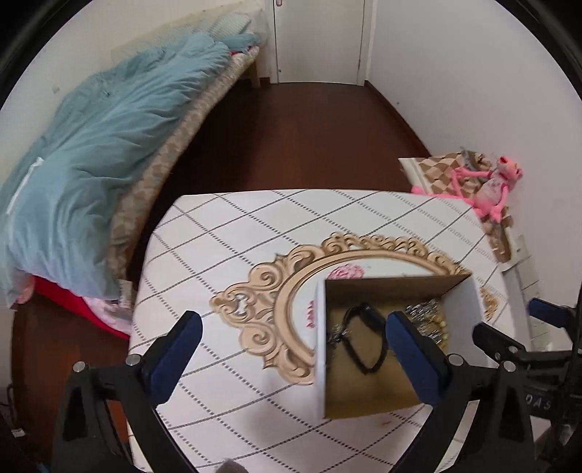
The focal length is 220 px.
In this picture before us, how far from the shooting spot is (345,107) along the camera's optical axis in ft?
4.721

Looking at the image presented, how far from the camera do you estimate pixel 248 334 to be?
23.3 centimetres

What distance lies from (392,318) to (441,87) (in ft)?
4.200

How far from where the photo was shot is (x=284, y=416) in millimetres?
185

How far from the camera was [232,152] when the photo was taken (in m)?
1.126

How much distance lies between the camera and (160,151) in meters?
0.436

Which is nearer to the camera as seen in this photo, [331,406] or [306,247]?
[331,406]

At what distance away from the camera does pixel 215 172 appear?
1044mm

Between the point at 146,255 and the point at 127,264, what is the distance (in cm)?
13.6

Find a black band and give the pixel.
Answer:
(363, 342)

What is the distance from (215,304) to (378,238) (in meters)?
0.231

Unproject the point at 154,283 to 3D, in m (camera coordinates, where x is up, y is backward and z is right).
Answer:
(-0.050, -0.264, -0.191)

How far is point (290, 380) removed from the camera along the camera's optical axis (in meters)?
0.206

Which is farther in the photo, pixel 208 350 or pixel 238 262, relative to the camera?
pixel 238 262

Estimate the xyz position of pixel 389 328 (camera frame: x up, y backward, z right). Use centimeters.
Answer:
(-4.3, -10.5, 5.1)

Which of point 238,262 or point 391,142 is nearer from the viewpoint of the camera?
point 238,262

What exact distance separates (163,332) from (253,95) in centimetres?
197.6

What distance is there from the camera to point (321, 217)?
0.315 metres
